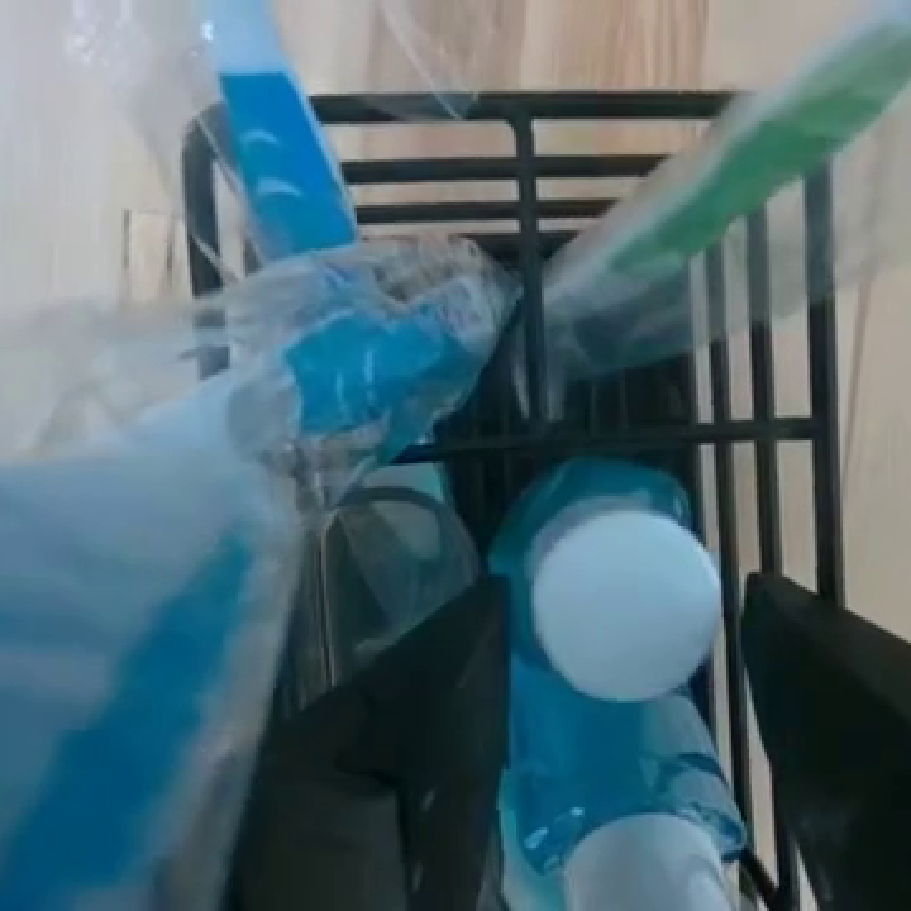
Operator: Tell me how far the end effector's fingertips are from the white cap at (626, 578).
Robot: It measures 1.9 cm.
